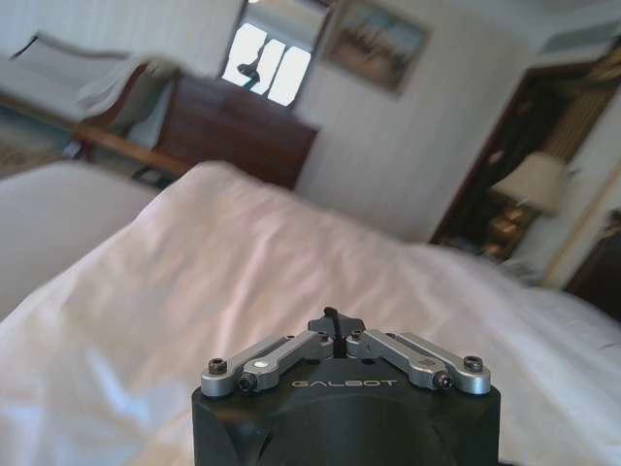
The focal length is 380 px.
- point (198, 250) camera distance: 3 feet
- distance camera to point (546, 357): 3 feet
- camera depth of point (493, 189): 9 feet
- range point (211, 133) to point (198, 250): 8 feet
